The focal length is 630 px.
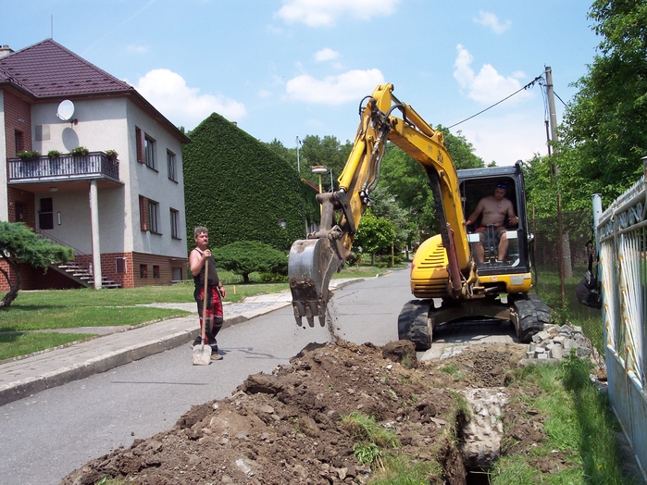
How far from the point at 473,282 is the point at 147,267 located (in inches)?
834

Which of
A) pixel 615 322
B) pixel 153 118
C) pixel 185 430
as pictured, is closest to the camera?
pixel 185 430

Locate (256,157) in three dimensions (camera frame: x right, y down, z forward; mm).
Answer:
(-4519, -5747, 42910)

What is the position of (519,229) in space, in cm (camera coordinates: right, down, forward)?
(317, -22, 1020)

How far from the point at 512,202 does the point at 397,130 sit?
375 centimetres

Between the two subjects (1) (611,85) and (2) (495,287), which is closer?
(2) (495,287)

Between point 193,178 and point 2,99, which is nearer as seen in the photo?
point 2,99

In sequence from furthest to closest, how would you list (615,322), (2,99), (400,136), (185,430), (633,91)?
(2,99) > (633,91) > (400,136) > (615,322) > (185,430)

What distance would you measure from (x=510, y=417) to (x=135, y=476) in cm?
358

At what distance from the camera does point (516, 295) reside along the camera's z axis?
33.7ft

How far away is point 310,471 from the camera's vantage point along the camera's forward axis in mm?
4156

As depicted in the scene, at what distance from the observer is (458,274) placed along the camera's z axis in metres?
9.23

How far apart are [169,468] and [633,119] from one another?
1159cm

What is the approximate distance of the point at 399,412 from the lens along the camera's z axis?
217 inches

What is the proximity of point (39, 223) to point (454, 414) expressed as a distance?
83.8 ft

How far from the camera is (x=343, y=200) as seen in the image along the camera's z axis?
594 centimetres

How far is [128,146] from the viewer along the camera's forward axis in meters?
26.6

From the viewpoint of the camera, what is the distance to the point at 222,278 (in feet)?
104

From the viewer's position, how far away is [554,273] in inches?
491

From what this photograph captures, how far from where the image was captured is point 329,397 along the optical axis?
5.32 metres

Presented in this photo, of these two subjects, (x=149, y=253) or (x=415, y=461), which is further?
(x=149, y=253)

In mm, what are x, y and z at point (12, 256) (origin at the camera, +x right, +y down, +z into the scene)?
(-6745, 311, 13724)

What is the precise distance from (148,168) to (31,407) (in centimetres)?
2332
